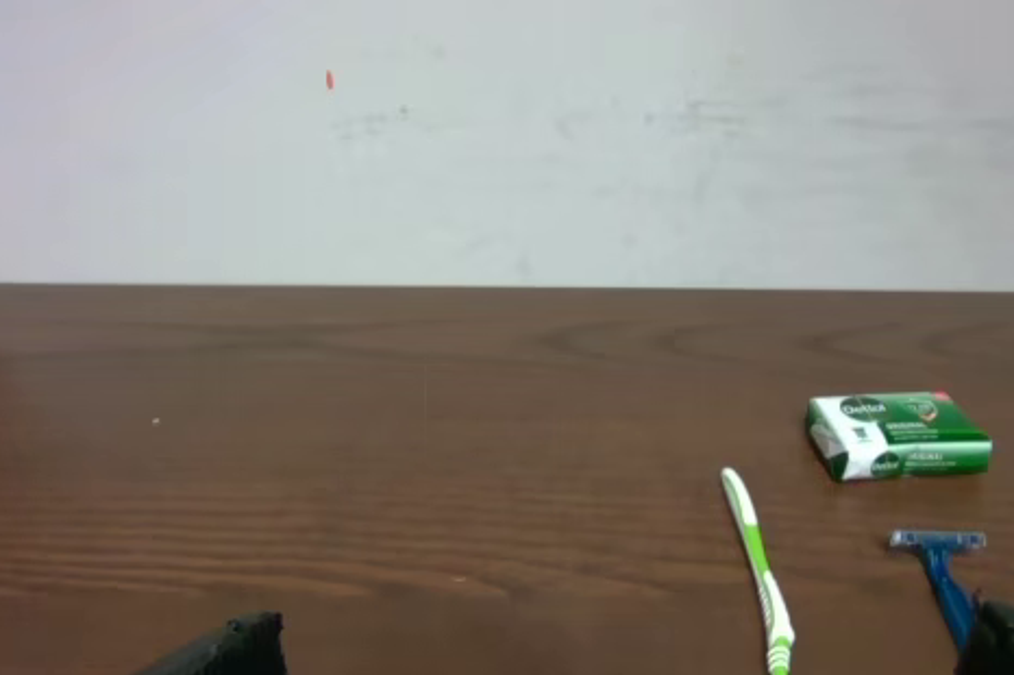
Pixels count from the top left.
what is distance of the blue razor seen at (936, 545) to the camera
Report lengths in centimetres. Its depth is about 33.8 centimetres.
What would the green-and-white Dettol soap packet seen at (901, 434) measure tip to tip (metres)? Around 0.093 metres long.
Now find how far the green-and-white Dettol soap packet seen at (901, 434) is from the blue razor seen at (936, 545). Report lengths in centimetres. Approximately 6.9 centimetres.
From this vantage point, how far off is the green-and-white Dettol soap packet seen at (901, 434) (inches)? The green-and-white Dettol soap packet seen at (901, 434) sits about 15.2 inches away.
